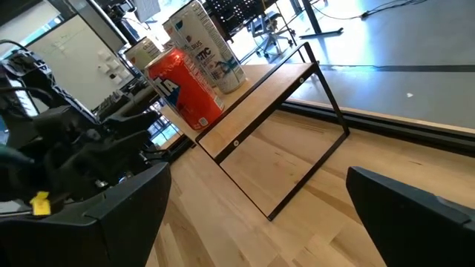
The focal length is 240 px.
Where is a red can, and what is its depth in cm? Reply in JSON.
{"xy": [182, 86], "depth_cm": 33.5}
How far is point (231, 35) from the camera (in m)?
2.411
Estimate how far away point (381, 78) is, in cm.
192.6
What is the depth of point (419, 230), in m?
0.071
